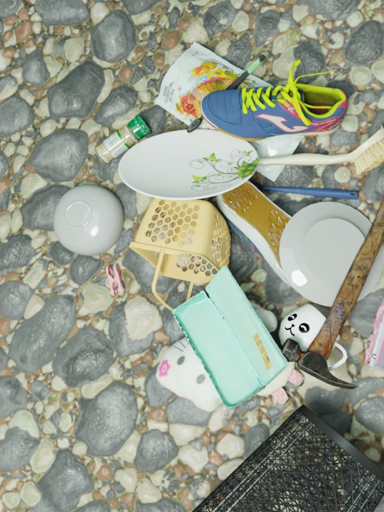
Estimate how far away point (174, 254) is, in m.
1.004
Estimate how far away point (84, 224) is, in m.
1.166
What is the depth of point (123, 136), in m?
1.193
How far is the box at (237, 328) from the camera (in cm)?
100.9
